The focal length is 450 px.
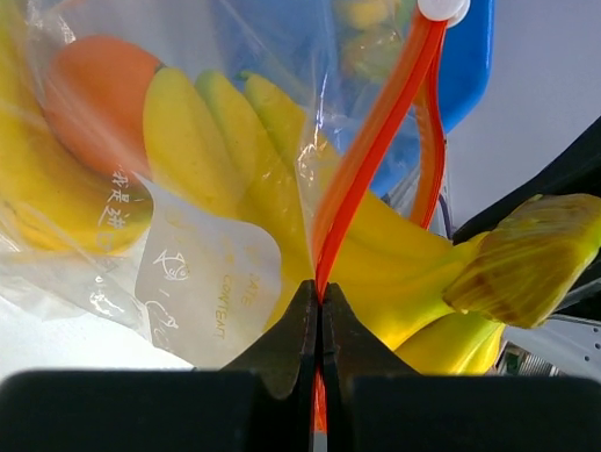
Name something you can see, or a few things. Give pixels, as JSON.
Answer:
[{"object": "orange-red zipper strip", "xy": [368, 145]}]

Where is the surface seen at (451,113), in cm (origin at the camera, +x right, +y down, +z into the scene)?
(15.9, -11.8, 46.5)

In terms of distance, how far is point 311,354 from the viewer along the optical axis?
85 millimetres

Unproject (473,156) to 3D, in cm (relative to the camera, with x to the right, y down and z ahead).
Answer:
(29.2, -11.7, 74.5)

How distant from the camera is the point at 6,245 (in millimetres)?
274

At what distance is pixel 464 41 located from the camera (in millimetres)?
486

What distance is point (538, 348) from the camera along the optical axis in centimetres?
47.1

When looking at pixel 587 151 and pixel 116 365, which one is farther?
pixel 116 365

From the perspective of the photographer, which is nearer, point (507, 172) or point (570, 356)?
point (570, 356)

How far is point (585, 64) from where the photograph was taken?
1.799 ft

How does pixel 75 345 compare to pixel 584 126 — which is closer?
pixel 75 345

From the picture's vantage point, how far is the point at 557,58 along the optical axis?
56.3 centimetres

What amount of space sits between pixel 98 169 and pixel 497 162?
0.637m

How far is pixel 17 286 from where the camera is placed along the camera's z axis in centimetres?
29.0

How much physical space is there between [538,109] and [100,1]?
573 millimetres

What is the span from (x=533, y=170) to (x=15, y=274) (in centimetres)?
69.4

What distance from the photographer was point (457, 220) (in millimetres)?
873

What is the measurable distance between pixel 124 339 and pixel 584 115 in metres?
0.623
